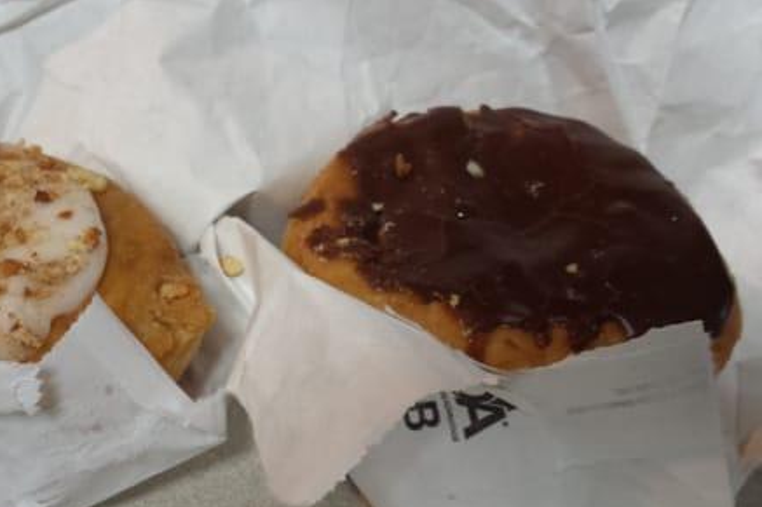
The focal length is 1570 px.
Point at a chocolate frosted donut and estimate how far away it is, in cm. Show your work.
Position in the image: (511, 236)
Edges: (306, 197), (731, 281)
Size in the image = √((731 − 306)² + (281 − 197)²) = 433 px
Physical size ≈ 8.7 cm
Distance = focal length × physical size ÷ size in the image = 1570 × 8.7 ÷ 433 = 31.5 cm
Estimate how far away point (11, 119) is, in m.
0.368
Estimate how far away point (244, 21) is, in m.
0.353
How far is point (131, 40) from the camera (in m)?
0.354
